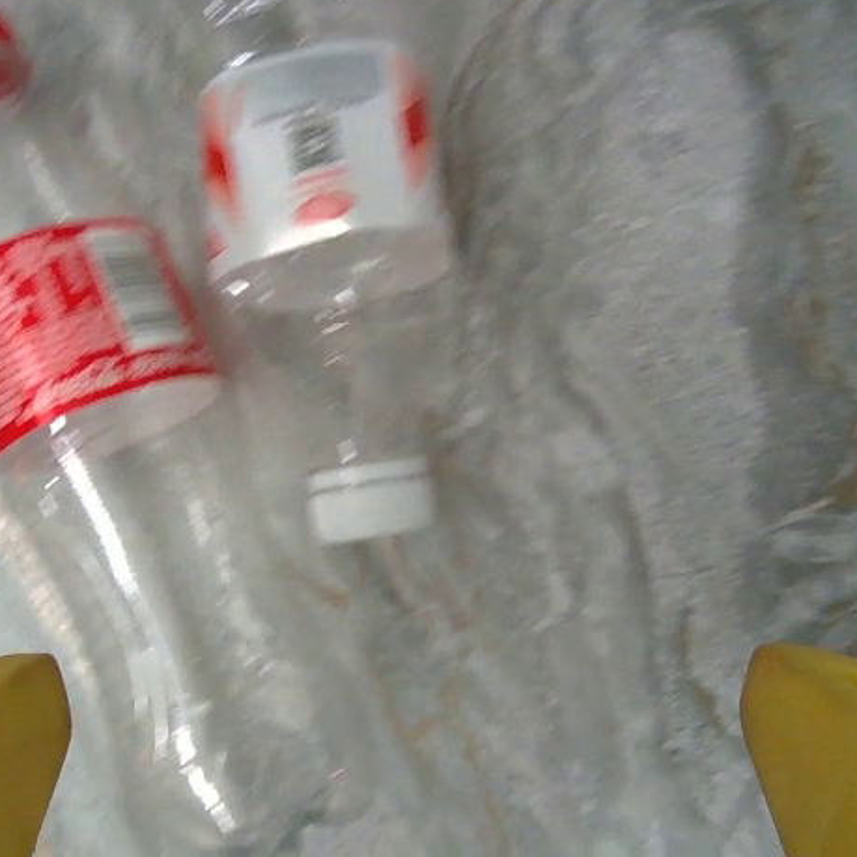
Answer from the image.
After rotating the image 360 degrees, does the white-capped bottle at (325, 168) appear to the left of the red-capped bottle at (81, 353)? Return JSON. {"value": "no"}
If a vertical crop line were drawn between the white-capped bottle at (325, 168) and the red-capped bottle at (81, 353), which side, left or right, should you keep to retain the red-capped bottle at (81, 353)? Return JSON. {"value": "left"}
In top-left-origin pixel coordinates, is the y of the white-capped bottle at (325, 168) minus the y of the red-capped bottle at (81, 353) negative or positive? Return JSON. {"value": "negative"}
